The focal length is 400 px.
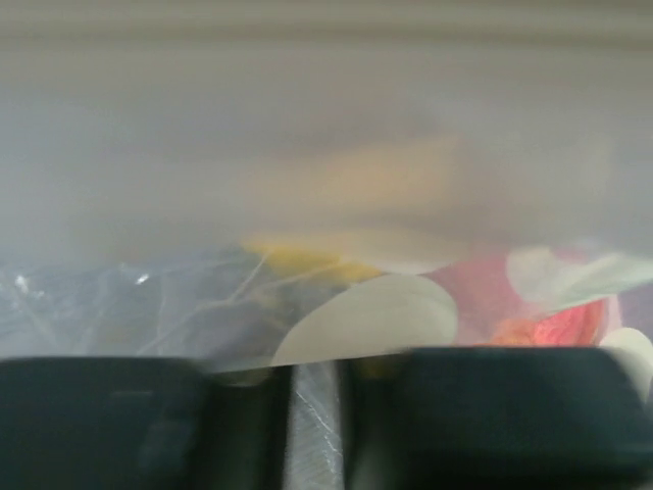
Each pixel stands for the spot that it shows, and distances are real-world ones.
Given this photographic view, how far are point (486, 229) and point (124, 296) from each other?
17.3cm

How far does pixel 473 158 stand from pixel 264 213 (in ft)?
0.37

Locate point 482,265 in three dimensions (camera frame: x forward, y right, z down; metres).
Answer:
(0.204, 0.079, 0.010)

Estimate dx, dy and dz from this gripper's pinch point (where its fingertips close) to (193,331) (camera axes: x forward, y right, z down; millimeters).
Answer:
(17, -52, 17)

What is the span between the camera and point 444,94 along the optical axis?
8.27 inches

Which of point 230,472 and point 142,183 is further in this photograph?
point 142,183

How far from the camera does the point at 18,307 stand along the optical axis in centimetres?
15.1

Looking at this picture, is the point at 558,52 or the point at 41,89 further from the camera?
the point at 558,52

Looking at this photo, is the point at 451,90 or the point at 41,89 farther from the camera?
the point at 451,90

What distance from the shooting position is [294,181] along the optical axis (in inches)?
7.24

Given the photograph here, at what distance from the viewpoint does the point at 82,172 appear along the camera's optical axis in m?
0.16

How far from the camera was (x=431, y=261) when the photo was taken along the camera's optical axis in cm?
19.7

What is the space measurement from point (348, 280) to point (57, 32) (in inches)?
6.41

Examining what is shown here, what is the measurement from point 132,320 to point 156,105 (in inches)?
3.61

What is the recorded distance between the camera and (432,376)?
3.4 cm

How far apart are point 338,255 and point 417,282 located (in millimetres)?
41

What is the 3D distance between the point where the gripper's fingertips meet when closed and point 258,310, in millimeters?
37

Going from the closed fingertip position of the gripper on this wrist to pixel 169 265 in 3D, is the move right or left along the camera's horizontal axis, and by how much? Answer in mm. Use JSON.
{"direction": "left", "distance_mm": 62}

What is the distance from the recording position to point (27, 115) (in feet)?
0.52

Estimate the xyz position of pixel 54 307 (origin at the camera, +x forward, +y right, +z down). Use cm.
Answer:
(15.4, -10.6, 2.4)

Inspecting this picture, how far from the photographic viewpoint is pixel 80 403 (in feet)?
0.10

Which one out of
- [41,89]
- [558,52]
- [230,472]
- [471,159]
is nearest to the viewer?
[230,472]

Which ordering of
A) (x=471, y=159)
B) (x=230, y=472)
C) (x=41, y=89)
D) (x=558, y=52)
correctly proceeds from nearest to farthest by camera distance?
(x=230, y=472), (x=41, y=89), (x=471, y=159), (x=558, y=52)

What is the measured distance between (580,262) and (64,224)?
25.3cm

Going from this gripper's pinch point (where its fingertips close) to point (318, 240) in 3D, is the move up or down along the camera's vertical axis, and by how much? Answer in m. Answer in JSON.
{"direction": "up", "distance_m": 0.021}

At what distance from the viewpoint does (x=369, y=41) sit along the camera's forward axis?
20.3 cm

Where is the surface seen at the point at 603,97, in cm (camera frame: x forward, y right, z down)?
(23.8, 16.6, -9.0)
